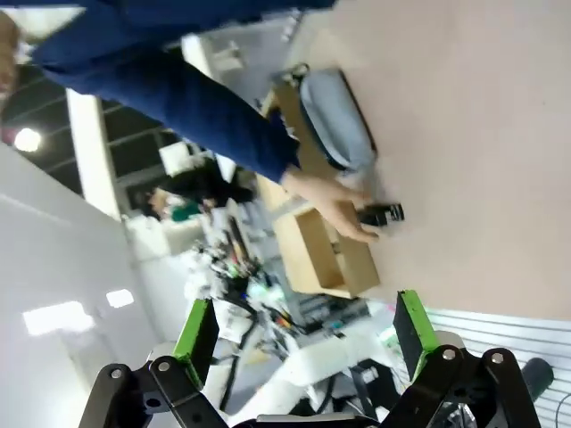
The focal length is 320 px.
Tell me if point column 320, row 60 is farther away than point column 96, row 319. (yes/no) No
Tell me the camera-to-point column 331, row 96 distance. 59 centimetres
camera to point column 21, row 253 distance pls 200 centimetres
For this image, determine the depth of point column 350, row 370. 250 centimetres
